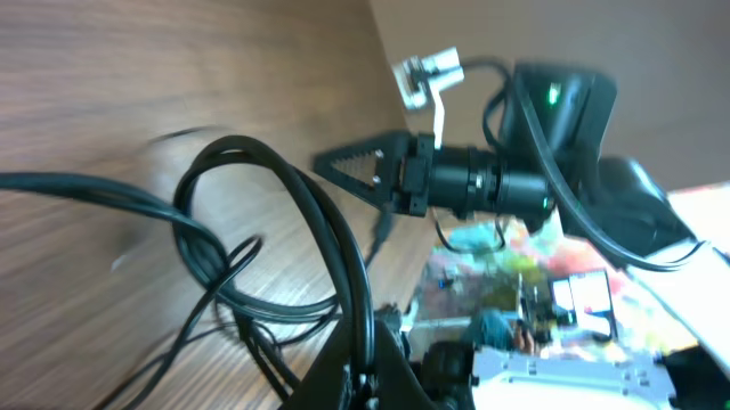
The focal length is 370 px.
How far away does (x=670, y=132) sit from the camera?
0.72 metres

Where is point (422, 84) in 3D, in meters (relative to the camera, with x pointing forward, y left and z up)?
(0.298, -0.046, 0.098)

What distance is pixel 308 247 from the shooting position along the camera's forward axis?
0.47 meters

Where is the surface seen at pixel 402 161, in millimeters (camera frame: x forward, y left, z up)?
(286, -28, 35)

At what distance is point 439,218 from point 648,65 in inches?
20.85

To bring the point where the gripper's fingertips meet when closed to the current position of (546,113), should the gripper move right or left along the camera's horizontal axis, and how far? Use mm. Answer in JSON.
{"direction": "right", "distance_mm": 128}

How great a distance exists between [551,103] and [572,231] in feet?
0.32

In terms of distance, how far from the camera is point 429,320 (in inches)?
99.62

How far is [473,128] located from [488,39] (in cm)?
19.2

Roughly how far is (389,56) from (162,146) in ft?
2.17

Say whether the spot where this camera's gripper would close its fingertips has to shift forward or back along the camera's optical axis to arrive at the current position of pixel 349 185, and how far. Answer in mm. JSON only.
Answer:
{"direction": "forward", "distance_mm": 212}

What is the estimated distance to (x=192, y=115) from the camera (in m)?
0.35

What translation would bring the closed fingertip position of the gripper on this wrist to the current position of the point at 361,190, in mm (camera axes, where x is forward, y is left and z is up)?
(209, 3, 46)

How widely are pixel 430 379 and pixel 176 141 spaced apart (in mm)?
382

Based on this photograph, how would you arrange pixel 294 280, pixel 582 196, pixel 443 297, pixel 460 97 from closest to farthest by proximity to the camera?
pixel 582 196 < pixel 294 280 < pixel 460 97 < pixel 443 297

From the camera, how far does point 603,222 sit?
0.882ft

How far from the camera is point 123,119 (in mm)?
292

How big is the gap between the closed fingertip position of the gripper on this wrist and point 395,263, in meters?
0.61

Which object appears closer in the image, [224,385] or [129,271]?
[129,271]

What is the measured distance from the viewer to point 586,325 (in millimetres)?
1876

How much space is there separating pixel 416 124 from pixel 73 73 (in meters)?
0.73

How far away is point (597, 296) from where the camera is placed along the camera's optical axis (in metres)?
1.94

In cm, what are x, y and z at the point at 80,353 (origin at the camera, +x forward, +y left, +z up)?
(23.9, 18.7, -9.7)

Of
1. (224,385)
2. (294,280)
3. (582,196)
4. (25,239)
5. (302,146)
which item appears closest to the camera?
(25,239)

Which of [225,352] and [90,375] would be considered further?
[225,352]

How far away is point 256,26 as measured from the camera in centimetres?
45.9
